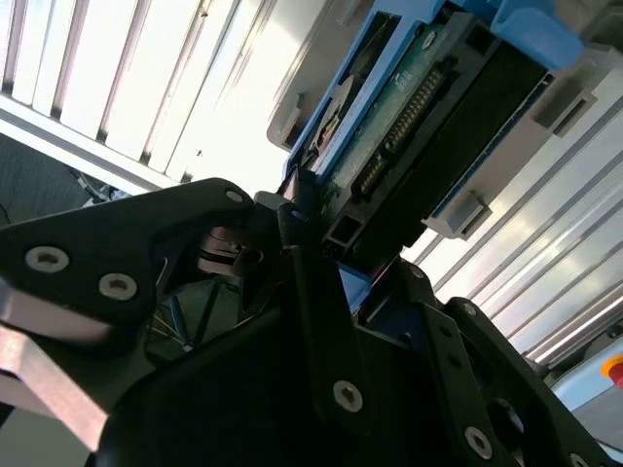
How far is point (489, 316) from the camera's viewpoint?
0.436 meters

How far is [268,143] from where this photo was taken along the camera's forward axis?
1.105ft

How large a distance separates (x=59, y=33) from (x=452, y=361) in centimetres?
35.6

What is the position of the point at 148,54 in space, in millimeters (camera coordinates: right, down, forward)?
(-128, -139, 301)

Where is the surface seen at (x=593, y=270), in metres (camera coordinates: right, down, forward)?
(0.296, 0.042, 0.399)

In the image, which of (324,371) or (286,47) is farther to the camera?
(286,47)

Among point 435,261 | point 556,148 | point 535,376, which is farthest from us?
point 435,261

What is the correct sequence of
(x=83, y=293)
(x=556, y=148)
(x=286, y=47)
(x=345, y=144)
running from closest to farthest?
(x=83, y=293), (x=345, y=144), (x=286, y=47), (x=556, y=148)

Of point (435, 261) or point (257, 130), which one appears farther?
point (435, 261)

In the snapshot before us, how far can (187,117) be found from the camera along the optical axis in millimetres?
328

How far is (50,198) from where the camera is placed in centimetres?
133.0

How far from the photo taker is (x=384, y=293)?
12.8 centimetres

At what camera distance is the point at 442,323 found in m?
0.102

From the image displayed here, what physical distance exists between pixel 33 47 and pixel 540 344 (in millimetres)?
589

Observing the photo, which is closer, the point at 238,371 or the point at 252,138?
the point at 238,371

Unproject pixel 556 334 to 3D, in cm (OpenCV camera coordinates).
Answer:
(28.8, 12.1, 44.7)

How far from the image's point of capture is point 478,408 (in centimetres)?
8.1

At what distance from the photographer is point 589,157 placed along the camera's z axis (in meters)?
0.335

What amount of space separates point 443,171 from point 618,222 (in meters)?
0.369

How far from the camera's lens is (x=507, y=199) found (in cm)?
35.9

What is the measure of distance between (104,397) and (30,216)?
1.631m

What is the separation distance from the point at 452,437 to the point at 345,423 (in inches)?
0.92

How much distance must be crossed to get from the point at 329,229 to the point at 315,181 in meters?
0.039
